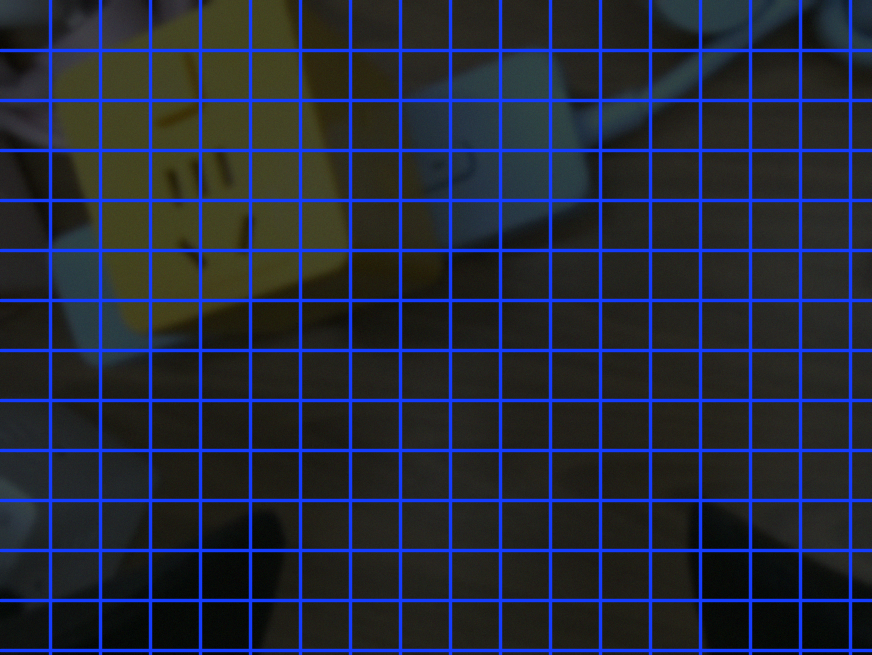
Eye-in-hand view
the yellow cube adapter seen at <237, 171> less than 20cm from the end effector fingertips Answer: Yep
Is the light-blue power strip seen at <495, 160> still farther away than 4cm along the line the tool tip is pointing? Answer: Yep
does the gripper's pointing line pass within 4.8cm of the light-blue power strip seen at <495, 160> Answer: Yep
